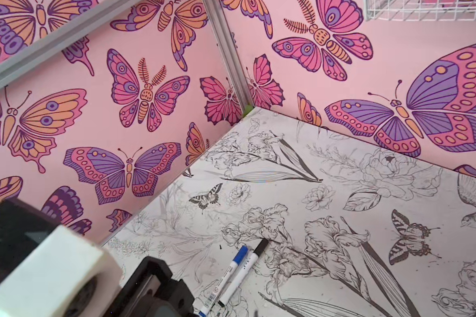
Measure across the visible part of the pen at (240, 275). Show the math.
Physical size ≈ 13.7 cm
Endpoints: (220, 305), (266, 238)
Apparent size = sqrt((266 - 220)^2 + (305 - 238)^2) = 81 px
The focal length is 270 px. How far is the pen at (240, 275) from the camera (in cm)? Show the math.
Depth = focal length * physical size / apparent size = 270 * 13.7 / 81 = 45.7 cm
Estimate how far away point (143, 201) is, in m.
0.80
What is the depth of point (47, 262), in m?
0.09
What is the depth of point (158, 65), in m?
0.69
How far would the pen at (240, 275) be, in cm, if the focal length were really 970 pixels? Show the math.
Depth = focal length * physical size / apparent size = 970 * 13.7 / 81 = 164.1 cm
